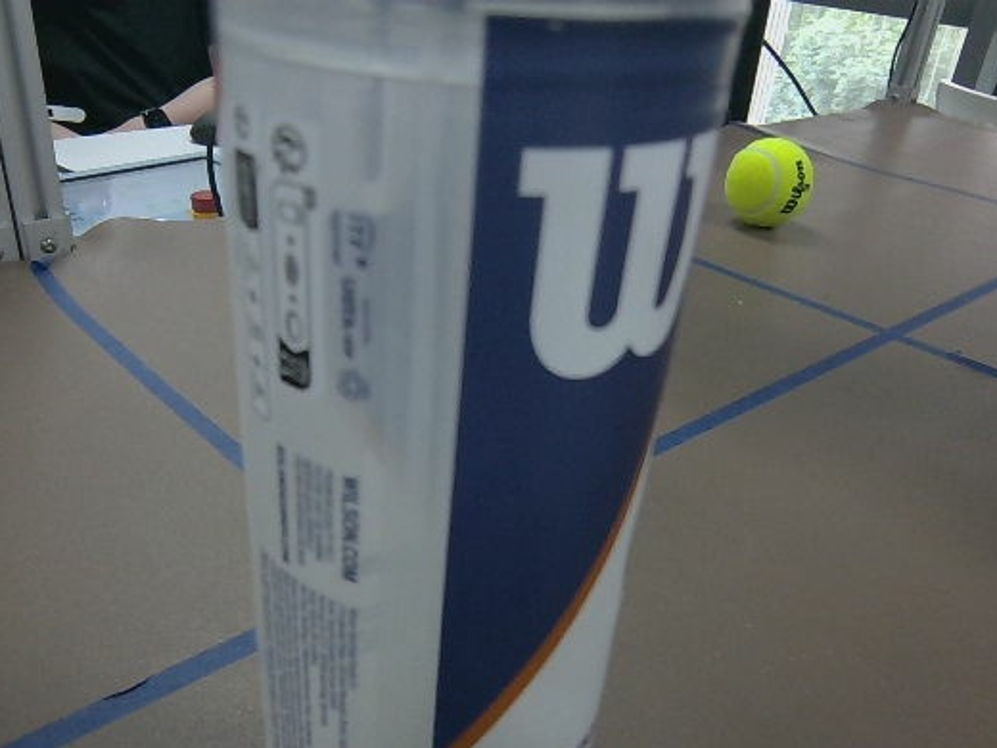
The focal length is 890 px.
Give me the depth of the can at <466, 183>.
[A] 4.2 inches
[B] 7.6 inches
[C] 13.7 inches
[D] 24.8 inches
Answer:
A
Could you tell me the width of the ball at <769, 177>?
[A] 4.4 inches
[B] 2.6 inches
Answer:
B
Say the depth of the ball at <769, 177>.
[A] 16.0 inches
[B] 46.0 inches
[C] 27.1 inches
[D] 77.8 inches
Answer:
C
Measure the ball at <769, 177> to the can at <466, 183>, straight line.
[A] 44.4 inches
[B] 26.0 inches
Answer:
B
